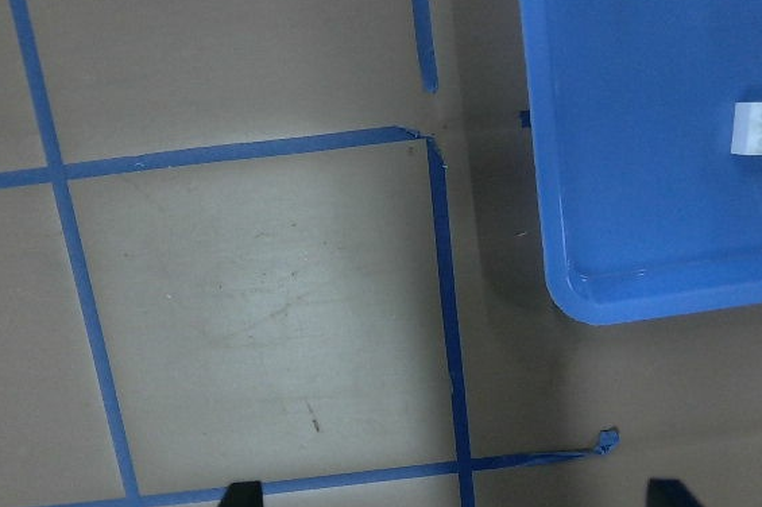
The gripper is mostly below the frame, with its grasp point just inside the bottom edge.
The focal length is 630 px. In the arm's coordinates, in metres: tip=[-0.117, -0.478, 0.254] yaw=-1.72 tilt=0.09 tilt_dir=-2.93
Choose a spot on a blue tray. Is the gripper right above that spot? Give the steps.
Blue tray: at (653, 31)
Where the gripper would land: (418, 273)
Gap right in the image ~ 0.149 m
Gap up in the image ~ 0.150 m
Image right, in the arm's axes = (cos(yaw), sin(yaw)) = (cos(-1.72), sin(-1.72)) = (-0.149, -0.989)
Image up, in the arm's axes = (-sin(yaw), cos(yaw)) = (0.989, -0.149)
Move = gap right * image right + gap up * image up = 0.149 * (-0.149, -0.989) + 0.150 * (0.989, -0.149) = (0.126, -0.170) m
Goal = tip + move = (-0.117, -0.478) + (0.126, -0.170) = (0.009, -0.648) m
Length of the move = sqrt(0.126**2 + (-0.170)**2) = 0.212 m
Lined up (within 0.02 m)? 0.212 >= 0.02, so no
